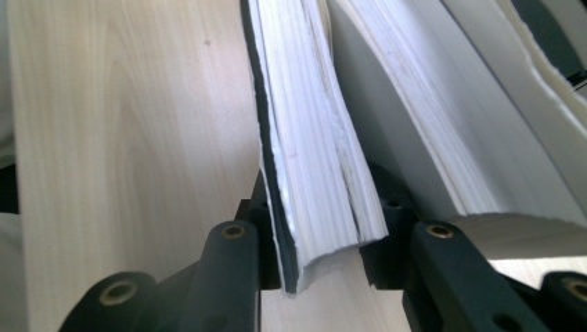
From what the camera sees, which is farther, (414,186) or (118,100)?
(118,100)

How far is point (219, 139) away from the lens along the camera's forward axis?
25.8cm

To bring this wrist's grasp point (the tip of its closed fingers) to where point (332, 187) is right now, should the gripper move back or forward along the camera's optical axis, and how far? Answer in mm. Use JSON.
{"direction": "back", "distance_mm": 38}

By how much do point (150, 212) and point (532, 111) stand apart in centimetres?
22.5

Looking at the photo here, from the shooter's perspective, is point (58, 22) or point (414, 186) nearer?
point (414, 186)

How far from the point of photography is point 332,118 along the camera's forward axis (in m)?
0.08

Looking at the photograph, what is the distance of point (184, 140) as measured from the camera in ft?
0.81

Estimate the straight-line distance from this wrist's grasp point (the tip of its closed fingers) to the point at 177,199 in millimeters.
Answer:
153

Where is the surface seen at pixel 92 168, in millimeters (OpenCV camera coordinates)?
(-146, 2, 217)

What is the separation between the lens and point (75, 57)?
0.24 meters

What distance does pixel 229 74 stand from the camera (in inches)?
11.14

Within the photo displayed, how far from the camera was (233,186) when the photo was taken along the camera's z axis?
0.25 meters

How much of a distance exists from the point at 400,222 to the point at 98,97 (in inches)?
9.85

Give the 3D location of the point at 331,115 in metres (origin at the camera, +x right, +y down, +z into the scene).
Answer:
(0.010, -0.014, 0.081)

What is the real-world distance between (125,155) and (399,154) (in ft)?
0.69

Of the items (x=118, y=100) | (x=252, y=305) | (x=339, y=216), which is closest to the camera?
(x=252, y=305)

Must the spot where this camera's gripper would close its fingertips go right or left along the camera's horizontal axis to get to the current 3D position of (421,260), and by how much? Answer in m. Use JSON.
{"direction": "right", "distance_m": 0.019}

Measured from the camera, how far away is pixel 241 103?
0.907 feet

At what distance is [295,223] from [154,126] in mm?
212

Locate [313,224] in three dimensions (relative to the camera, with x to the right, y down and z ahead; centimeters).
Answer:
(0.5, 1.4, 7.0)

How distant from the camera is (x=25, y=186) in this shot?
0.658 ft

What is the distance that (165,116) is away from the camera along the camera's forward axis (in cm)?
24.9

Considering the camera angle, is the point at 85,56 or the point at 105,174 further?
the point at 85,56

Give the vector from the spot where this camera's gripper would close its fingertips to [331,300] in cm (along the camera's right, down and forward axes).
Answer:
(2.2, 10.2, 12.9)

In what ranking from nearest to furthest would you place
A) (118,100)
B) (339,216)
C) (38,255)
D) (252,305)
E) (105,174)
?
(252,305) < (339,216) < (38,255) < (105,174) < (118,100)
